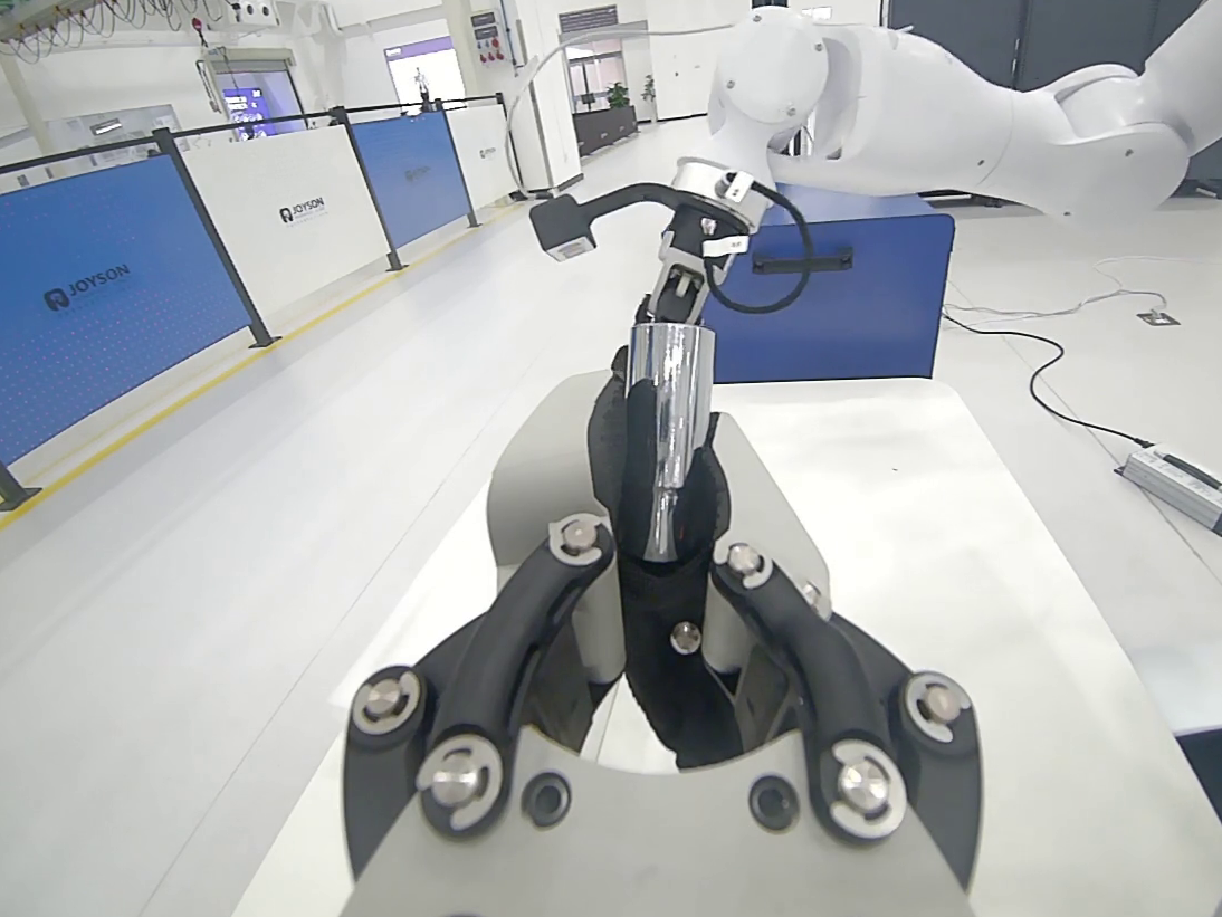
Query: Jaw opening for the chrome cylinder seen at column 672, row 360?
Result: 1.8 cm
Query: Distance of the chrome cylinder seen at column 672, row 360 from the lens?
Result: 12.3 cm
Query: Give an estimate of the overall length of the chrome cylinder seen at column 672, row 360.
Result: 5.4 cm
